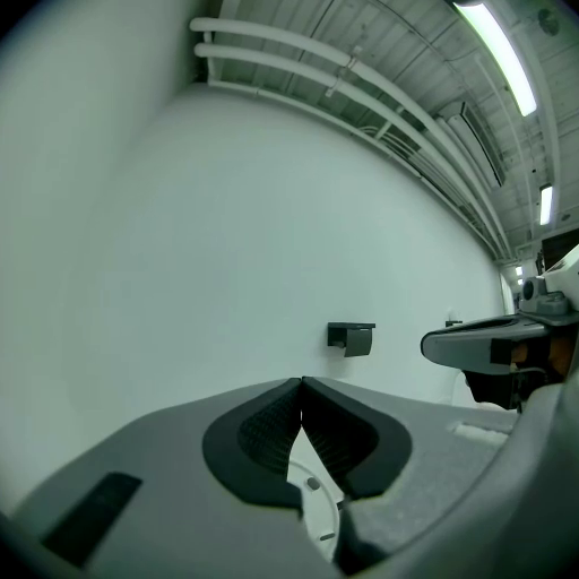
**Question:** Grasp planning: width of the dark paper holder? Round it.
**Answer:** 0.18 m.

